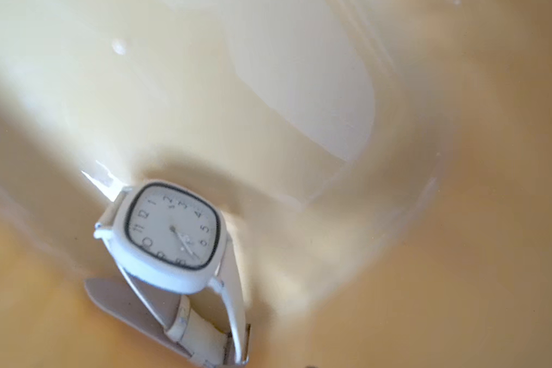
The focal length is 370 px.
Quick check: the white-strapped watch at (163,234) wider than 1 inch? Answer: yes
